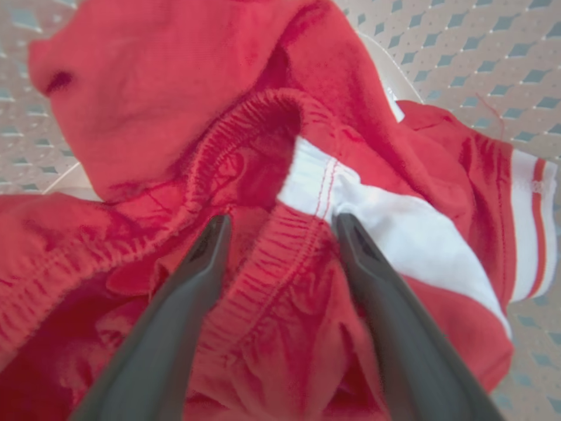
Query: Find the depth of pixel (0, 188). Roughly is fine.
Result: Looks like 0.11 meters.
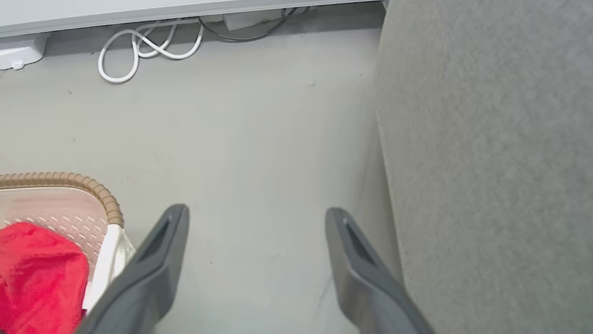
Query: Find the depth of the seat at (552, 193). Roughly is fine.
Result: Looks like 0.11 meters.
